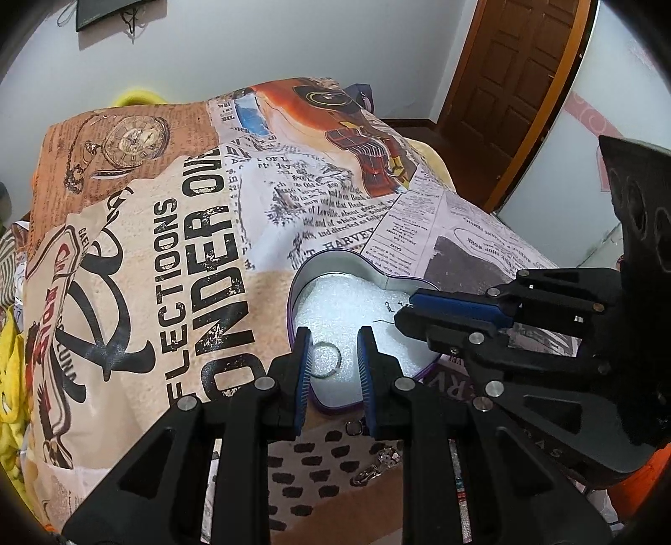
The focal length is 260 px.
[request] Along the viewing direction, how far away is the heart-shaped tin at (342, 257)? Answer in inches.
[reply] 6.7 in.
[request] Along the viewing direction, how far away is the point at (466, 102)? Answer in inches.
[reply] 56.5 in.
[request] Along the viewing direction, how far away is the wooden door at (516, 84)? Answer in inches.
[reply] 40.4 in.
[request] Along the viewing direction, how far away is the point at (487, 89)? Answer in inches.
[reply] 48.4 in.
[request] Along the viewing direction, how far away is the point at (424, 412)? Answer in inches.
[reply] 2.5 in.
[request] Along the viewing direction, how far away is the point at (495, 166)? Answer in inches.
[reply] 58.3 in.
